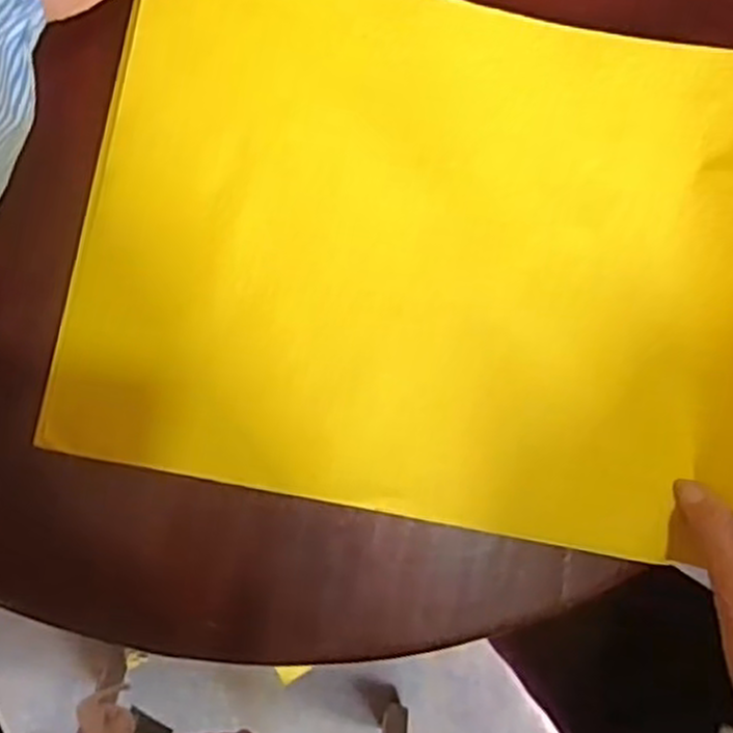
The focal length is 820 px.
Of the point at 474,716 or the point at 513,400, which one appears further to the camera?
the point at 474,716

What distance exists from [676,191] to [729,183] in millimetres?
26

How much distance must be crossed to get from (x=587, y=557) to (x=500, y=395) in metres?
0.097

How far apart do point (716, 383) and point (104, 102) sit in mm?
345

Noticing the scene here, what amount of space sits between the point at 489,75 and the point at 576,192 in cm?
7.7

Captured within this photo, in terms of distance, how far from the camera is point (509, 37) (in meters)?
0.428

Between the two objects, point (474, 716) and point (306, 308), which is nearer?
point (306, 308)

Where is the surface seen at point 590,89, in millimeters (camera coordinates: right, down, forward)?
(118, -147, 432)

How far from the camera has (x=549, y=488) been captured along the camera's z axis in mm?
437

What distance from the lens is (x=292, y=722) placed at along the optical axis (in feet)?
2.948

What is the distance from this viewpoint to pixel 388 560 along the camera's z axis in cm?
41.6

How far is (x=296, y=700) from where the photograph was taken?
2.962ft

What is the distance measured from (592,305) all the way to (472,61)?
0.470ft

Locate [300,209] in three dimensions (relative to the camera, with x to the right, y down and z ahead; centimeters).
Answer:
(-3.4, -8.1, 41.4)

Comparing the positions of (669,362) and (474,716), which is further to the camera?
(474,716)

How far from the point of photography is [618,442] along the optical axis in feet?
1.435

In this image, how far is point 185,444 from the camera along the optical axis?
1.307ft

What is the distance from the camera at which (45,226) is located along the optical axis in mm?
399

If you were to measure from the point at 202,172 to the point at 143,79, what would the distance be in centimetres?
5.4

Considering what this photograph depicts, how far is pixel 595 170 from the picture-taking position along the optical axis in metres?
0.437

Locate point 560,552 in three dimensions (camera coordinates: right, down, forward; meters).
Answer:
(0.101, 0.097, 0.439)
